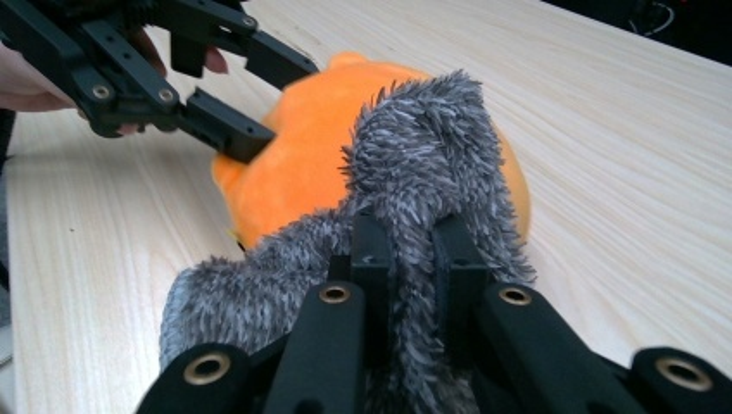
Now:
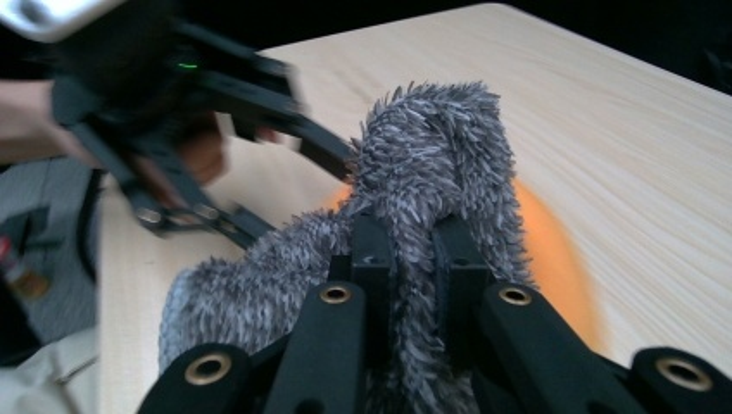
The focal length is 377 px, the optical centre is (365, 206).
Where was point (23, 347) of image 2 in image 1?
out of view
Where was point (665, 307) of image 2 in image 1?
[613, 228]
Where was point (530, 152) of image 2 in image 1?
hidden
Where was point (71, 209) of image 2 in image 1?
out of view
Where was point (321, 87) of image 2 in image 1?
hidden
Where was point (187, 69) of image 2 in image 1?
out of view
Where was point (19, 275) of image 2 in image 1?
out of view
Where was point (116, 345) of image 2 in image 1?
[31, 321]
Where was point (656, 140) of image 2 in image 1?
[595, 82]
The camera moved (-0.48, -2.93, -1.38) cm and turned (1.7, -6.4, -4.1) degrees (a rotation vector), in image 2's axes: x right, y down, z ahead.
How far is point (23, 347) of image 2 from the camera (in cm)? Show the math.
Match in image 1: out of view, so can't triangulate
Estimated depth ~ 43.2 cm
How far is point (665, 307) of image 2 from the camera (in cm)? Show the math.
Match in image 1: (613, 228)
Lens distortion: small
Without the rotation = (613, 228) rotated by (-1.7, 6.4, 4.1) degrees = (676, 263)
Shift in y = 263 - 307 = -44 px
Pixels from centre = 263 - 206 = 57 px
Depth = (focal length * move down - pixels from centre * move ahead) / shift = (377 * (-2.93) - 57 * (-1.38)) / (-44) = (-1104.61 - (-78.66)) / (-44) = -1025.95 / (-44) = 23.3 cm
